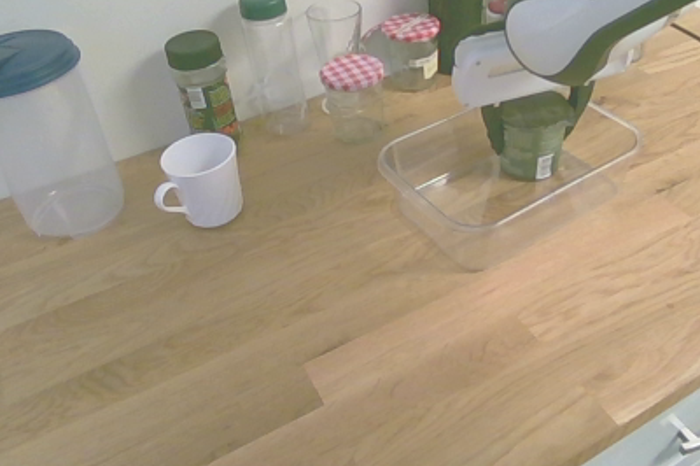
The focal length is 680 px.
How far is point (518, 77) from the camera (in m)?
0.724
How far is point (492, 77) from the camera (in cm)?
71.4
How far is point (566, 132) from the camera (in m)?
0.827
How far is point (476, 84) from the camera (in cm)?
71.5
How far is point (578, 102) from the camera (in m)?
0.790
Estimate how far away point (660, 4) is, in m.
0.447
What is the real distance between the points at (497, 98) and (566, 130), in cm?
13.1
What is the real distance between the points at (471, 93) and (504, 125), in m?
0.082
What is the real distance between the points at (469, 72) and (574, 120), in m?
0.180
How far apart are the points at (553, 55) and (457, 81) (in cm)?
20.6
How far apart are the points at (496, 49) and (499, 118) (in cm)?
10.6
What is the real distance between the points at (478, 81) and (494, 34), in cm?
5.3
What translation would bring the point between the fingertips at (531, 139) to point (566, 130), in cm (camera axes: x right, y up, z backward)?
4.1, 1.0, 0.9
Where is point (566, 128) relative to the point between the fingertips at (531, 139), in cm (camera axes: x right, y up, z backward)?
4.0, 1.2, 1.0
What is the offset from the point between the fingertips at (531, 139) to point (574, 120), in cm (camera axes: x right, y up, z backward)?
4.8, 2.2, 2.3
